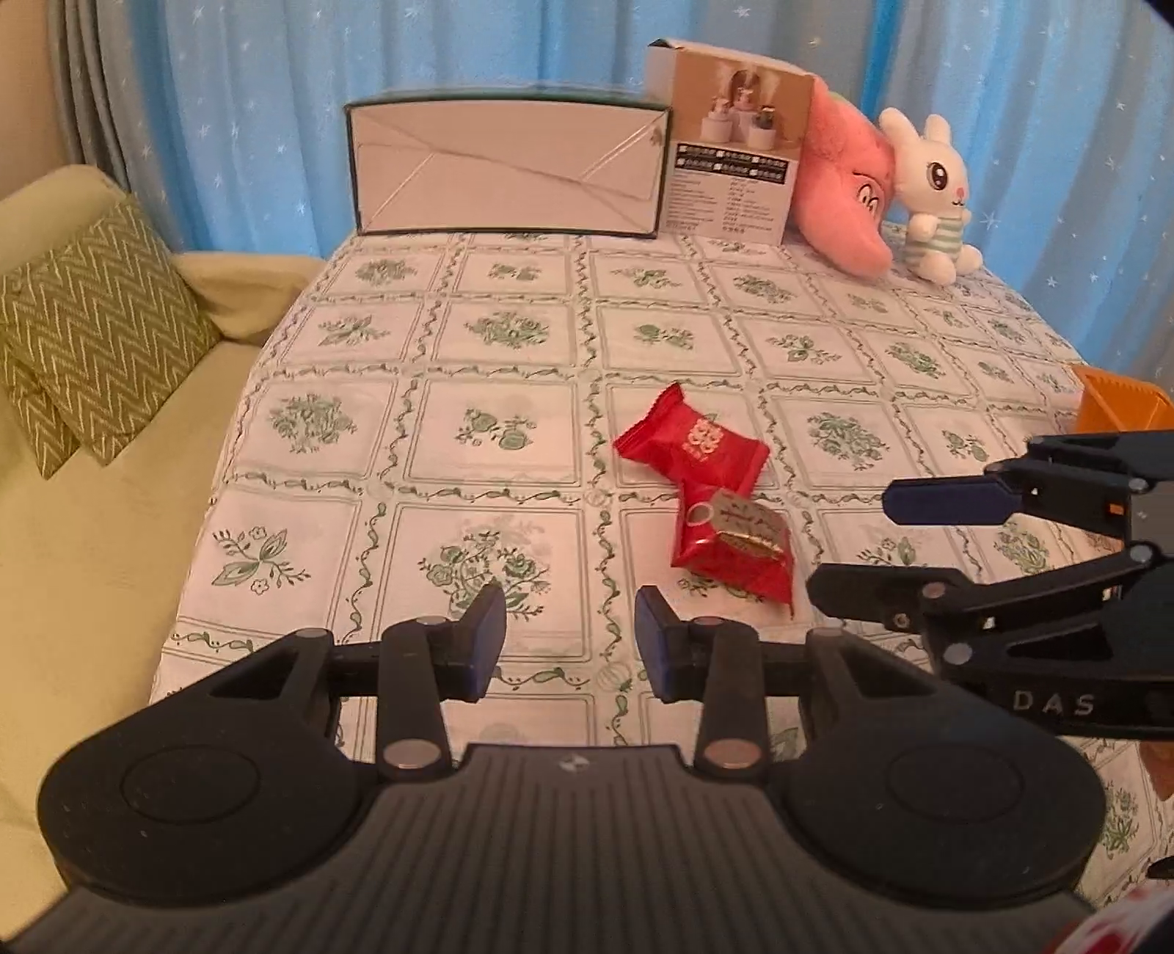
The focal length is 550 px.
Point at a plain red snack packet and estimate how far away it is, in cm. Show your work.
Position in the image: (679, 442)
Endpoints: (645, 416), (750, 490)
Span in pixels = sqrt((750 - 645)^2 + (490 - 416)^2) = 128 px
True span ≈ 6.3 cm
Depth = focal length * true span / span in pixels = 550 * 6.3 / 128 = 27.1 cm
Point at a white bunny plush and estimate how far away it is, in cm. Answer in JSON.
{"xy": [931, 187], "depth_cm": 41.9}
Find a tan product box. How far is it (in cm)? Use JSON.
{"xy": [739, 107], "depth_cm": 40.0}
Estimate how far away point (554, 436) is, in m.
0.28
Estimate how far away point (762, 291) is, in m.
0.41
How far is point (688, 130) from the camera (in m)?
0.42
